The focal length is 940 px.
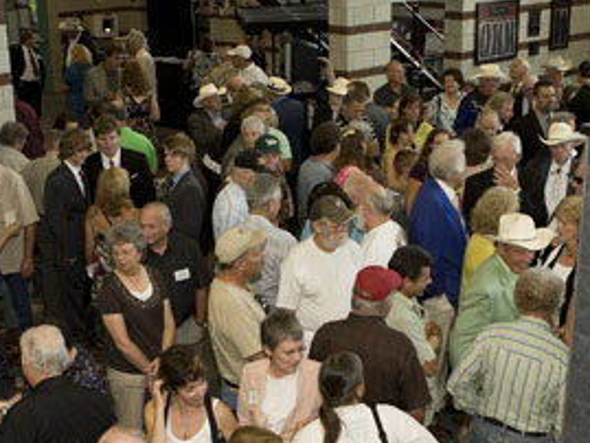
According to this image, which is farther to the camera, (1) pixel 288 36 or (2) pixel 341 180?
(1) pixel 288 36

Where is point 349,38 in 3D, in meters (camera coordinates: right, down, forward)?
(0.73, -2.41, 12.33)

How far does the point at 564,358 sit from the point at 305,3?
1166cm

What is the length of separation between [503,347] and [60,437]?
213cm

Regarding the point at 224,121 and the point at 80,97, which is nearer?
the point at 224,121

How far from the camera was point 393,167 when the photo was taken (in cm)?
784

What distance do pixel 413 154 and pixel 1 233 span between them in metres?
3.30

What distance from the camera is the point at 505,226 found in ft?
17.7

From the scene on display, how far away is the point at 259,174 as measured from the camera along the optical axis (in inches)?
260

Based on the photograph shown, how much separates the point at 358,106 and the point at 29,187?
10.6ft

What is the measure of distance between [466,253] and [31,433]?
3.20m

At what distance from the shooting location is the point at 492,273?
5.41m

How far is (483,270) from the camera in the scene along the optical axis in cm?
544

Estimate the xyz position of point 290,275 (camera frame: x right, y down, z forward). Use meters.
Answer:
(-0.02, 0.32, 5.61)

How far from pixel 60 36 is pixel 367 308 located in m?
14.9

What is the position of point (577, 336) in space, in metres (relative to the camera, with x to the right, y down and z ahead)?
(1.37, 0.56, 4.49)

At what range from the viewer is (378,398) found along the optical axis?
464 centimetres

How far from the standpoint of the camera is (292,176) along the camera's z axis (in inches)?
403

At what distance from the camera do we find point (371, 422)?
4068 mm

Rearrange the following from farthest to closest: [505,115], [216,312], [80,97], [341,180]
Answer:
[80,97], [505,115], [341,180], [216,312]

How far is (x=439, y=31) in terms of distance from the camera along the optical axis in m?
17.9

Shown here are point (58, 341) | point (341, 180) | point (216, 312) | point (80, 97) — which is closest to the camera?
point (58, 341)

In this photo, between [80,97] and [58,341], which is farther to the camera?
[80,97]
